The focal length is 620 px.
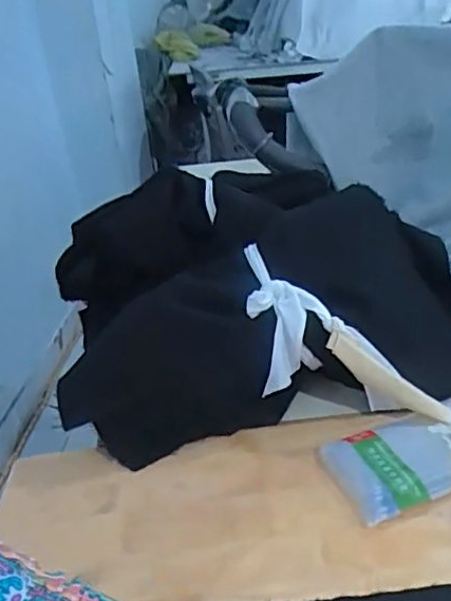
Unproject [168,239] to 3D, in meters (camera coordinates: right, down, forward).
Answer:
(-0.076, -0.082, 0.850)

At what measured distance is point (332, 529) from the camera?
55.0 centimetres

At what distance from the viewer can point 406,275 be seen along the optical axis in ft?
2.528

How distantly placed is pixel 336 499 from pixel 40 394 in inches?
64.14

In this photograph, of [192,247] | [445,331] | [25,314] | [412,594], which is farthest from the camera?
[25,314]

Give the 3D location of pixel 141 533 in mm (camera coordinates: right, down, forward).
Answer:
(-77, 213, 570)

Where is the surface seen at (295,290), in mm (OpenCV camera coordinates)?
(77, -10, 685)

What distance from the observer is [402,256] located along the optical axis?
77.2 centimetres

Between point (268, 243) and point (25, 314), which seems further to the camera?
point (25, 314)

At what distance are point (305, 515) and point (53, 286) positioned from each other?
1.766 m

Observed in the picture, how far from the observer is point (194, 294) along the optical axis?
709 mm

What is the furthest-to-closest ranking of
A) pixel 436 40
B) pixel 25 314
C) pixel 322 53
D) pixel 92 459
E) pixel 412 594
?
pixel 322 53 > pixel 25 314 > pixel 436 40 > pixel 92 459 > pixel 412 594

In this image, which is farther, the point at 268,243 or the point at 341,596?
the point at 268,243

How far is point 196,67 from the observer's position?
2.646 m

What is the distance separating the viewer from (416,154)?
995 mm

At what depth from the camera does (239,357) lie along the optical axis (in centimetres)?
68.9

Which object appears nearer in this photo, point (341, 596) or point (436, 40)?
point (341, 596)

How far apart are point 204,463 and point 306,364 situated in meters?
0.160

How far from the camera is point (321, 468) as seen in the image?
24.17 inches

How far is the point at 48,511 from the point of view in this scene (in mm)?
626

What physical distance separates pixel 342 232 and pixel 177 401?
0.302 metres

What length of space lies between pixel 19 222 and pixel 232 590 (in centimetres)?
199.5

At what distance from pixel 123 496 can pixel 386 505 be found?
0.842ft
